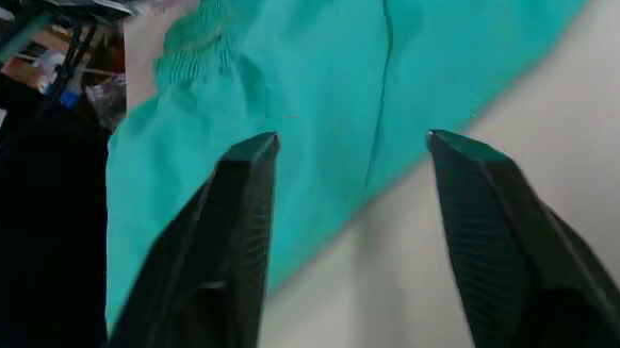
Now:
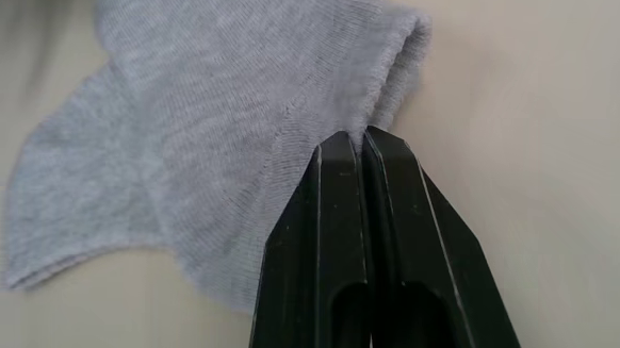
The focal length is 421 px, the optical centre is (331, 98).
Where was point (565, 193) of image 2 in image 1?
out of view
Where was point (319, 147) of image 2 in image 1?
on the gripper
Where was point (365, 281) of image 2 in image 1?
on the gripper
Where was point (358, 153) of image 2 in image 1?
on the gripper
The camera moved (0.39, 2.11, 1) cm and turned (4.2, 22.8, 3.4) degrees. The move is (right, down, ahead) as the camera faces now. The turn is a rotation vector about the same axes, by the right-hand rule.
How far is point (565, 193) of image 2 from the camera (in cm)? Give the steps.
Same point in image 1: out of view, so can't triangulate
Estimated depth ≈ 9.4 cm
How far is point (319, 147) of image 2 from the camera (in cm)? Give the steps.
Same point in image 1: it moves with the camera, so can't triangulate
Estimated depth ≈ 8.3 cm
